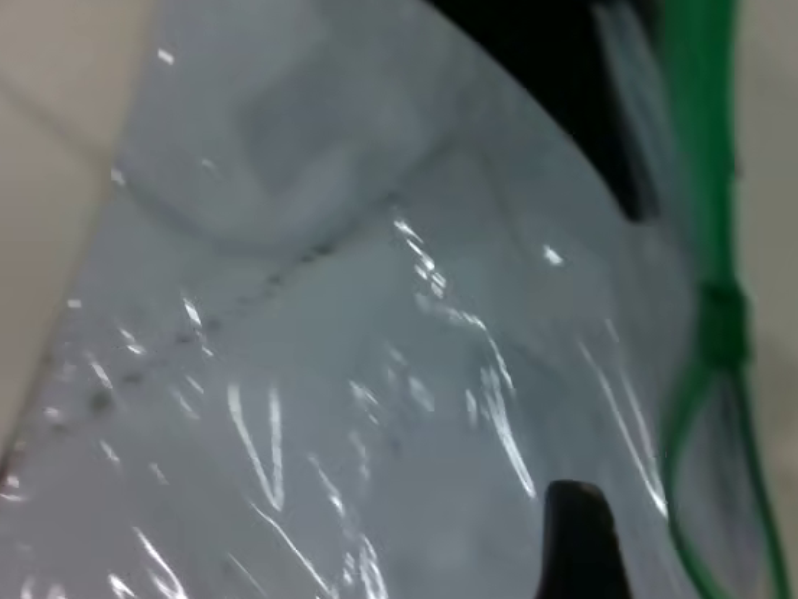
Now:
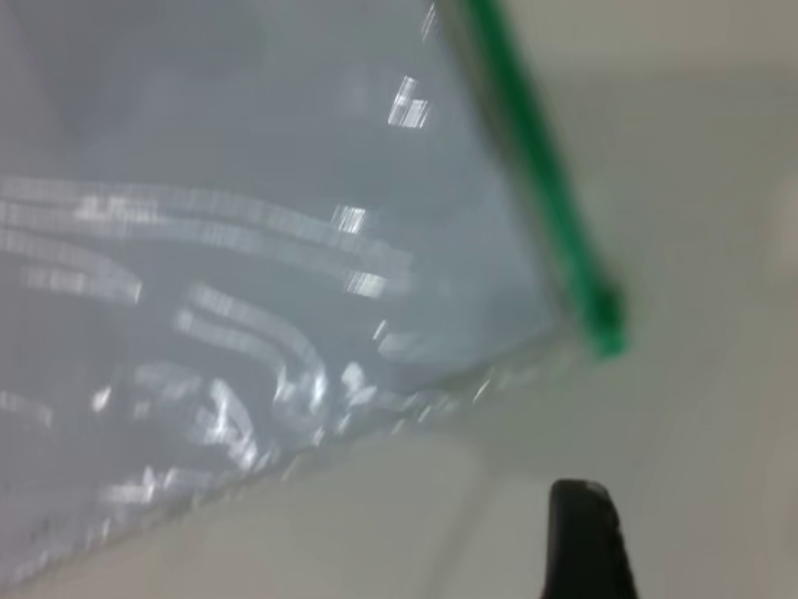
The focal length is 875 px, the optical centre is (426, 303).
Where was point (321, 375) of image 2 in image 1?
out of view
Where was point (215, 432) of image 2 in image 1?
out of view
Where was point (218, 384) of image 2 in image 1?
out of view
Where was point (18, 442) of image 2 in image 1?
out of view
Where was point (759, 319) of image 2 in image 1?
out of view
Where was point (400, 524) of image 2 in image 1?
out of view
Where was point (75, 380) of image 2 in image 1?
out of view
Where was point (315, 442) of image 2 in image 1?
out of view
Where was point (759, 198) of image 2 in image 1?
out of view
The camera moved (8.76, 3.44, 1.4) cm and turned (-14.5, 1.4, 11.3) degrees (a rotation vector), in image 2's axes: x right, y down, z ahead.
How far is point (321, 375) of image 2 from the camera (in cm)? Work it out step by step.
In image 1: out of view, so can't triangulate
Estimated depth ~ 27.2 cm
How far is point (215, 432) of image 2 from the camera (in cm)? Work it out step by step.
In image 1: out of view, so can't triangulate
Estimated depth ~ 27.5 cm
